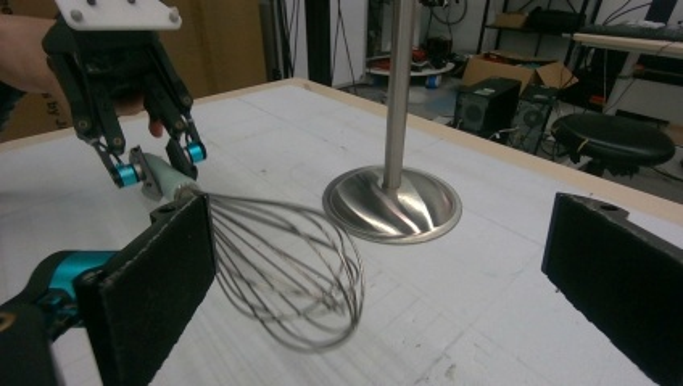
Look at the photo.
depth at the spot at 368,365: 0.223 metres.
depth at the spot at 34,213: 0.368 metres.
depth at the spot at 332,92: 0.716 metres.
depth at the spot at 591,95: 2.524 metres.
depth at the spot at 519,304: 0.262 metres.
